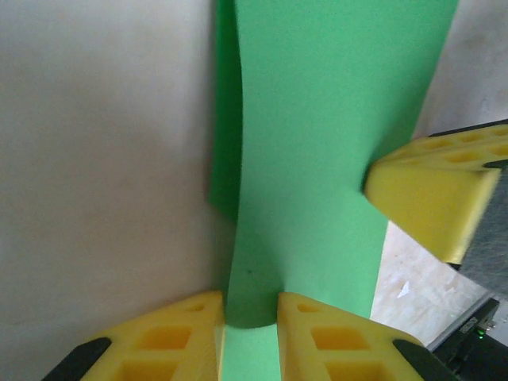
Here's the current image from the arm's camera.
1. Is the fingertip distance to the green sheet at (337, 71) shorter than 4 in? Write 1 for yes and 0 for no.
1
